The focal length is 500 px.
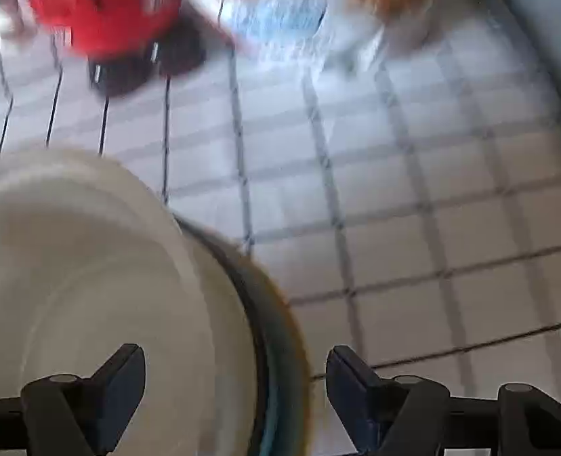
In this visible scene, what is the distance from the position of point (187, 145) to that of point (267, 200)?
7.2 centimetres

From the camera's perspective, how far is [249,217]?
0.28 m

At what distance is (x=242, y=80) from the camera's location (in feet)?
1.11

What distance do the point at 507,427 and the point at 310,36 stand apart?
24.8cm

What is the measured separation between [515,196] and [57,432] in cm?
25.9

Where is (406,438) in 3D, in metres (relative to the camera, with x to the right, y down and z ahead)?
(0.020, 0.033, 0.073)

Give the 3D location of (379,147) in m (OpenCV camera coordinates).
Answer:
(0.058, -0.047, 0.292)

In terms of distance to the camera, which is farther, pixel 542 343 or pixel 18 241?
pixel 542 343

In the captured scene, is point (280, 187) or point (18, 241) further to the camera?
point (280, 187)

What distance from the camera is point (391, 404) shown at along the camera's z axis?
3.75 inches

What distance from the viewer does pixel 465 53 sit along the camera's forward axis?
1.030 ft

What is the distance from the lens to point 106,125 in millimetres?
344

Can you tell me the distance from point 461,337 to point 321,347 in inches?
2.75

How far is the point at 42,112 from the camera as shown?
36.8 centimetres

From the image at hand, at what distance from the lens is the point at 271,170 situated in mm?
298

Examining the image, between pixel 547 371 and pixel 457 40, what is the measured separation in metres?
0.23

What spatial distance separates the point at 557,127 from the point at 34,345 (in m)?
0.30

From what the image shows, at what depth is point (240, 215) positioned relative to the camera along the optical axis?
0.29 meters

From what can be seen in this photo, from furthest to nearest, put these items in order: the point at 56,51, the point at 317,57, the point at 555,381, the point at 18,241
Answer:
the point at 56,51 > the point at 317,57 > the point at 555,381 > the point at 18,241

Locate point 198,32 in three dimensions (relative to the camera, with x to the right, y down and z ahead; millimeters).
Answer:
(-56, -140, 338)

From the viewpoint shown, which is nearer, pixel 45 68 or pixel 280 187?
pixel 280 187

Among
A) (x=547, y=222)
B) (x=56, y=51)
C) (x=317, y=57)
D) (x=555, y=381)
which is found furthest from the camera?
(x=56, y=51)

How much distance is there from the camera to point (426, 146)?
286 mm
